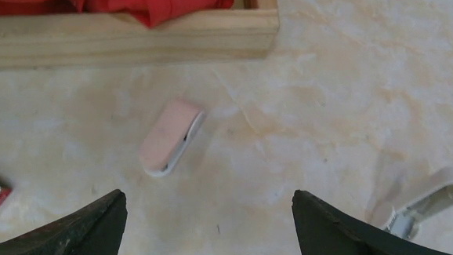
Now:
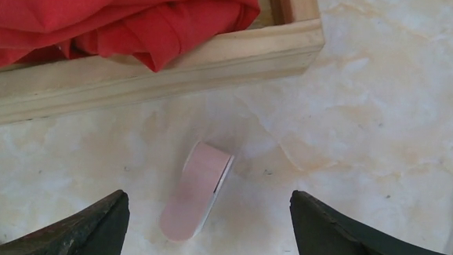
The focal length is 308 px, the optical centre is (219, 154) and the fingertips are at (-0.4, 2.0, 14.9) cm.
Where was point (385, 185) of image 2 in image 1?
[324, 151]
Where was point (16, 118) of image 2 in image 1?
[24, 63]
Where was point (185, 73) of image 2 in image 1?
[172, 37]
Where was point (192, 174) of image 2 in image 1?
[168, 118]
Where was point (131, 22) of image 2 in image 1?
out of view
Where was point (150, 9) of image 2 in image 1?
out of view
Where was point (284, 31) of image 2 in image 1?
[250, 14]
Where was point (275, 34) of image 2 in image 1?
[243, 15]
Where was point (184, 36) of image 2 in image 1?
[175, 2]
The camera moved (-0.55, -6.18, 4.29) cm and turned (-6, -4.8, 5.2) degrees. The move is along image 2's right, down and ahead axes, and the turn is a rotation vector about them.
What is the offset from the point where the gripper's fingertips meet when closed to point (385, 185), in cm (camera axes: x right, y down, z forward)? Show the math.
Match in image 1: (324, 151)
Lens distortion: small
Without the rotation = (324, 151) rotated by (6, 4.8, -5.2) degrees = (352, 107)
Parallax in y = 107 - 185 = -78 px
Pixels from centre = 107 - 154 = -47 px
Depth = (focal length * move down - pixels from centre * move ahead) / parallax = (308 * (-6.18) - (-47) * 4.29) / (-78) = (-1903.44 - (-201.63)) / (-78) = -1701.81 / (-78) = 21.8 cm
Right of the camera ≈ 11.9 cm
Down from the camera ≈ 2.3 cm
From the fingertips = (right, down, depth) - fingertips = (11.9, 2.3, 21.8) - (-0.4, 2.0, 14.9) = (12.3, 0.3, 6.9) cm
Between the fingers? no
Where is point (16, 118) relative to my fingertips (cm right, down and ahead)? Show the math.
Match in image 1: (24, 63)
Lens distortion: small
Without the rotation = (24, 63) rotated by (6, 4.8, -5.2) degrees = (44, 49)
Parallax in y = 49 - 118 = -69 px
Pixels from centre = 49 - 154 = -105 px
Depth = (focal length * move down - pixels from centre * move ahead) / parallax = (308 * (-6.18) - (-105) * 4.29) / (-69) = (-1903.44 - (-450.45)) / (-69) = -1452.99 / (-69) = 21.1 cm
Right of the camera ≈ -14.1 cm
Down from the camera ≈ -2.4 cm
From the fingertips = (right, down, depth) - fingertips = (-14.1, -2.4, 21.1) - (-0.4, 2.0, 14.9) = (-13.7, -4.4, 6.2) cm
Between the fingers? no
